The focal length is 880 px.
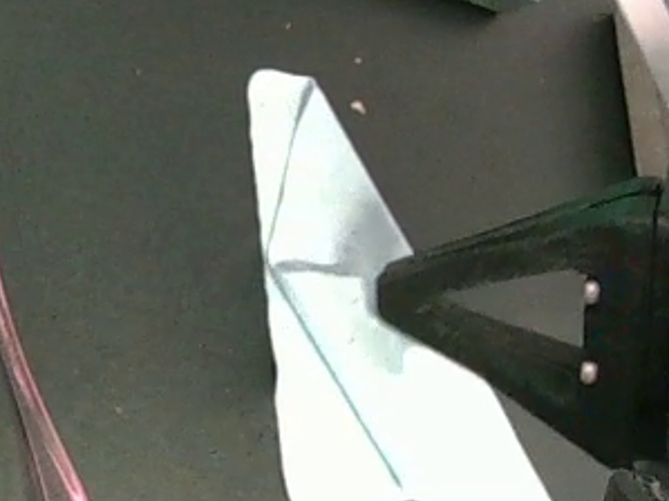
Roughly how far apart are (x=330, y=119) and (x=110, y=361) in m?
0.115

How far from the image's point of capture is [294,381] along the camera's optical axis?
253 mm

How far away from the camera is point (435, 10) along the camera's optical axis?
1.130 feet

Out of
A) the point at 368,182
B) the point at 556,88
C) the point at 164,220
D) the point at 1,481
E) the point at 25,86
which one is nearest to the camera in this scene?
the point at 1,481

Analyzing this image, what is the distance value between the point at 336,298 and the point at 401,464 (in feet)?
0.181

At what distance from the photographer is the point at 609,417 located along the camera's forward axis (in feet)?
0.708

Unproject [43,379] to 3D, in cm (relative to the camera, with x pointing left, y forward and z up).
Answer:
(6.8, 20.0, -3.0)

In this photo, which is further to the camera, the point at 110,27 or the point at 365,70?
the point at 365,70

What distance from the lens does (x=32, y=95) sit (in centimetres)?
21.2

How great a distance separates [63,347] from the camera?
0.205 meters

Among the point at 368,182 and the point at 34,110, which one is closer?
the point at 34,110

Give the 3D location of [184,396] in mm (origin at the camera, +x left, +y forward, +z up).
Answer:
(39, 226, -38)

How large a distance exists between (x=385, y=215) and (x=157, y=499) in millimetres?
125

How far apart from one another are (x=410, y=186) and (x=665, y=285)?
120 millimetres

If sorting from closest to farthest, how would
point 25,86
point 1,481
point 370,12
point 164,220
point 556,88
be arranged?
point 1,481 → point 25,86 → point 164,220 → point 370,12 → point 556,88

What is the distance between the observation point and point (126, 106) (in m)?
0.232

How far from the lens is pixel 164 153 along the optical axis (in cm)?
23.8

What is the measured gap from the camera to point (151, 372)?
0.220m

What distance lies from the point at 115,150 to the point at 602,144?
26.0cm

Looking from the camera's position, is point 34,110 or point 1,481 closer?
point 1,481

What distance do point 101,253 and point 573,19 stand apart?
28.6 centimetres

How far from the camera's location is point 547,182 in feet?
1.222

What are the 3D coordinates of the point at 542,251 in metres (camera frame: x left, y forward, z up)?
(-0.050, 0.220, 0.000)
